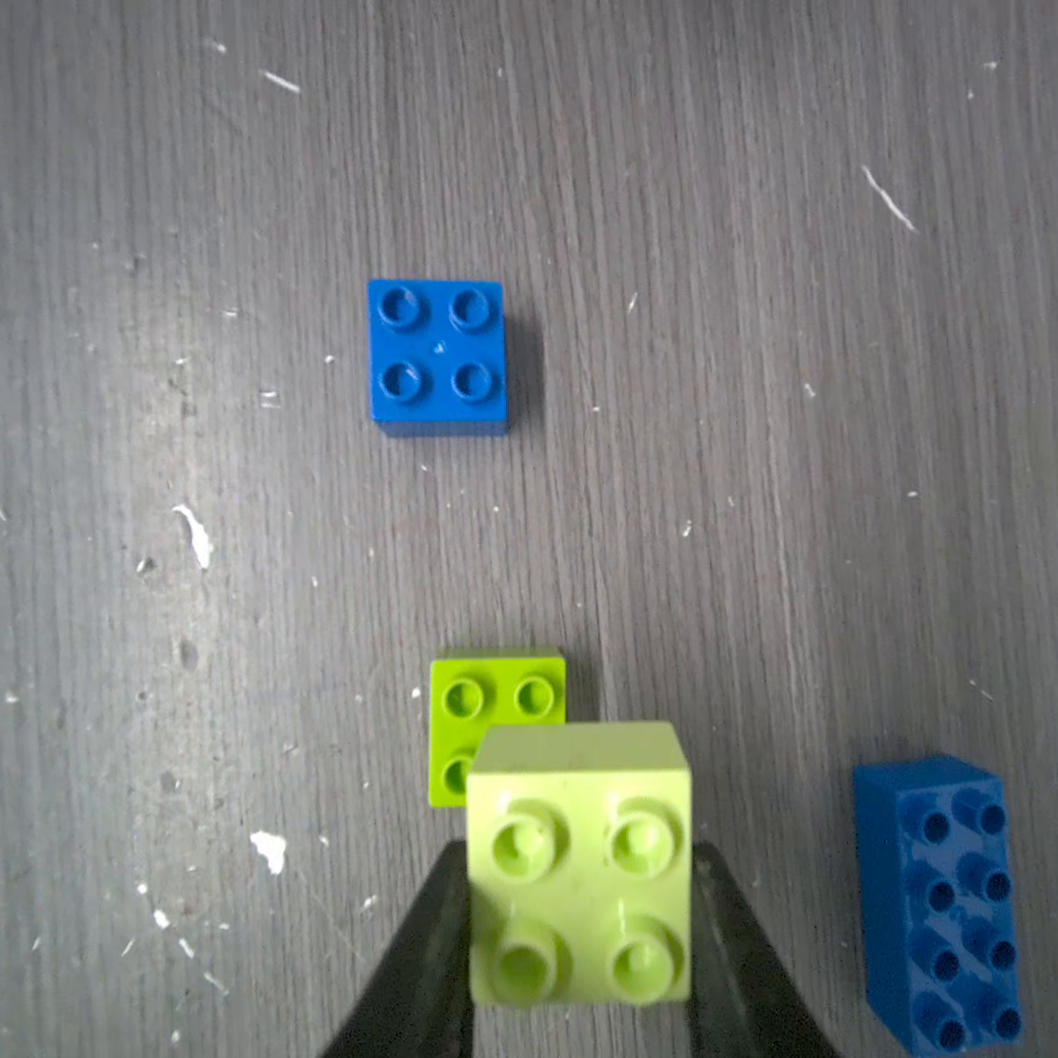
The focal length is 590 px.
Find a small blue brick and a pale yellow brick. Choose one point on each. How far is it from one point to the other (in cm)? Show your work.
Small blue brick: at (438, 356), depth ≈ 14.0 cm
Pale yellow brick: at (579, 861), depth ≈ 8.2 cm
Difference in the image plane ≈ 8.8 cm
Depth difference = 14.0 - 8.2 = 5.8 cm
Distance = √(difference in the image plane² + depth difference²) = √(8.8² + 5.8²) = 10.5 cm
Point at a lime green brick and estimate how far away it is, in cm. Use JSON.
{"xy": [476, 706], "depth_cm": 13.7}
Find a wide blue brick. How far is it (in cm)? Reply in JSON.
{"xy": [941, 901], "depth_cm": 15.1}
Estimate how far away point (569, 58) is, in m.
0.17
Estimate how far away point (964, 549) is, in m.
0.18
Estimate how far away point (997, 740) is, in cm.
17.7
